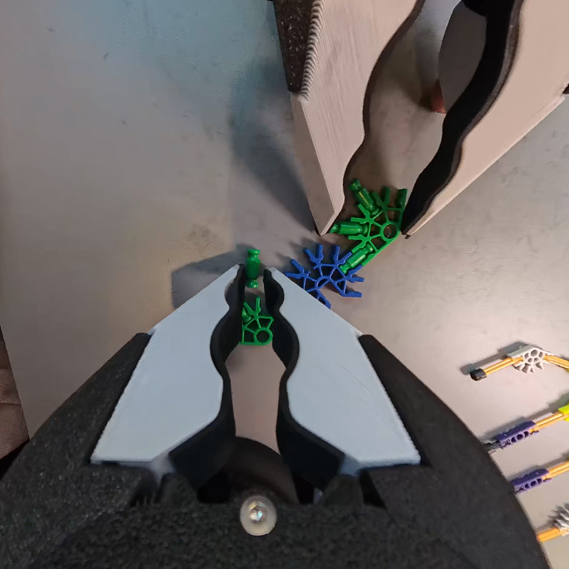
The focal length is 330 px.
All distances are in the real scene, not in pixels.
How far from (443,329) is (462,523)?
0.13 m

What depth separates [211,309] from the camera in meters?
0.10

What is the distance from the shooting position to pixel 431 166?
13.0cm

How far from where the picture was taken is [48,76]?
0.419 feet

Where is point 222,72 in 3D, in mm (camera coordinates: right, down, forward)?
(-26, -85, 138)

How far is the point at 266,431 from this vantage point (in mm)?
172

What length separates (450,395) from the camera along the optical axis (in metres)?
0.18

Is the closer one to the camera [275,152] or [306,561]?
[306,561]

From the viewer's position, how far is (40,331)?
144 millimetres

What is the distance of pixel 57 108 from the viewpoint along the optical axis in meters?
0.13

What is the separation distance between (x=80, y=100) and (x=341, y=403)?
0.15 m

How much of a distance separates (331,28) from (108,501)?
0.11 meters

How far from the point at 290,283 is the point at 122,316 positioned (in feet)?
0.28

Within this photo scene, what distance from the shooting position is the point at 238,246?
152 mm

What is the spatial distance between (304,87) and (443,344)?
0.467 ft

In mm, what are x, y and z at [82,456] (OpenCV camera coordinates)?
(-40, 34, 58)

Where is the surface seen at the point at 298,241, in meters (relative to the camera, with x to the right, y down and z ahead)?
(0.006, -0.019, 0.156)

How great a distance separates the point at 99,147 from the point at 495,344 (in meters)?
0.21

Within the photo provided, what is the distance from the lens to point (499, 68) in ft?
0.32
